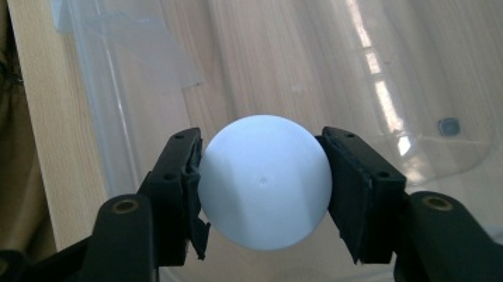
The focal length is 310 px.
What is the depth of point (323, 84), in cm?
18.4
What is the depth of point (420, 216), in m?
0.061
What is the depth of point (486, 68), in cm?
17.8
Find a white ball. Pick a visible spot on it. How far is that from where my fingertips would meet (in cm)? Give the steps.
Where the fingertips would meet: pixel (259, 146), depth ≈ 11.2 cm
White ball: pixel (263, 167), depth ≈ 7.8 cm
Ahead = object depth - fingertip depth = 7.8 - 11.2 = -3.4 cm
Right of the fingertips ≈ -0.2 cm
Down from the fingertips ≈ 0.3 cm
Straight-line distance = sqrt(ahead^2 + right^2 + down^2) = sqrt((-3.4)^2 + (-0.2)^2 + 0.3^2) = 3.4 cm
